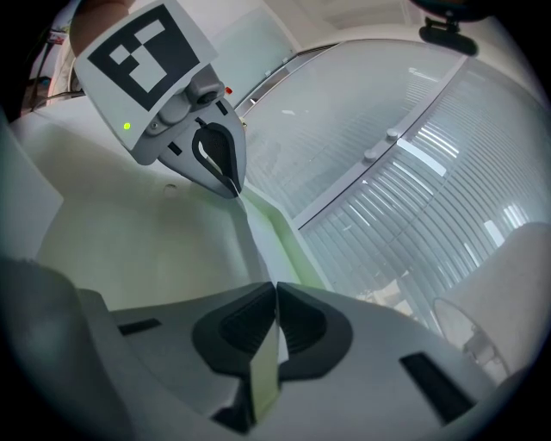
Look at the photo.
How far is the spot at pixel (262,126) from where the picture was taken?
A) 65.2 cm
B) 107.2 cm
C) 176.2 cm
A) 65.2 cm
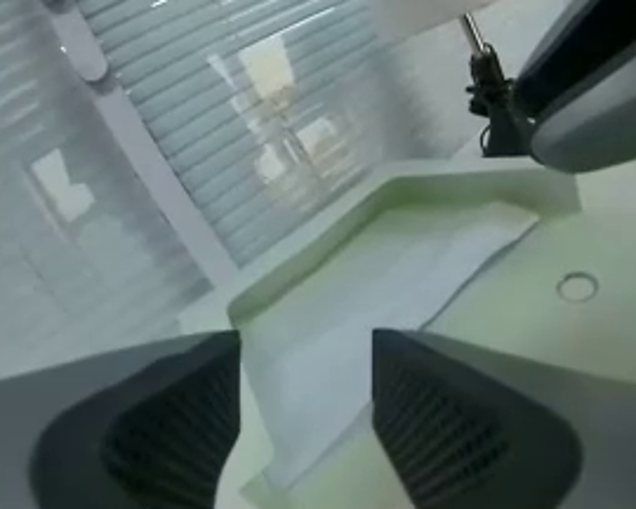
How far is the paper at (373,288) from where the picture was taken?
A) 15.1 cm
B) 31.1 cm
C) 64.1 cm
B) 31.1 cm
